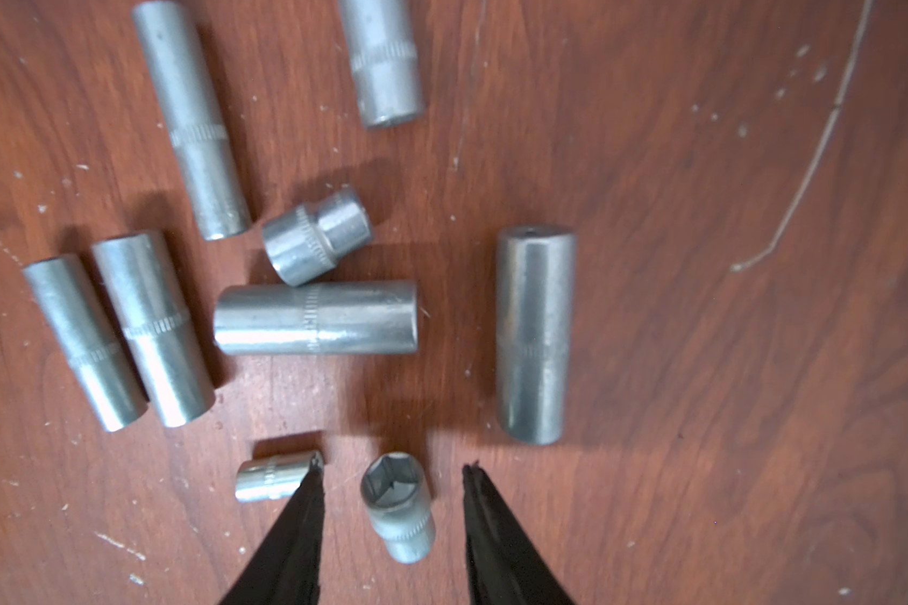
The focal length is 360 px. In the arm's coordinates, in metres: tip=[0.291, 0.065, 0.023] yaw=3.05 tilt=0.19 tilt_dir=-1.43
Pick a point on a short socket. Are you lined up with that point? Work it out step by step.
Short socket: at (398, 514)
Where the gripper would land: (404, 494)
Gap right in the picture ≈ -0.001 m
Gap up in the picture ≈ -0.002 m
Picture right, in the arm's axes = (cos(yaw), sin(yaw)) = (cos(3.05), sin(3.05)) = (-0.996, 0.091)
Picture up, in the arm's axes = (-sin(yaw), cos(yaw)) = (-0.091, -0.996)
Move = gap right × picture right + gap up × picture up = -0.001 × (-0.996, 0.091) + (-0.002) × (-0.091, -0.996) = (0.001, 0.002) m
Goal = tip + move = (0.291, 0.065) + (0.001, 0.002) = (0.292, 0.067) m
Distance to move = √(0.001² + 0.002²) = 0.002 m
Lined up (within 0.02 m)? 0.002 < 0.02, so yes
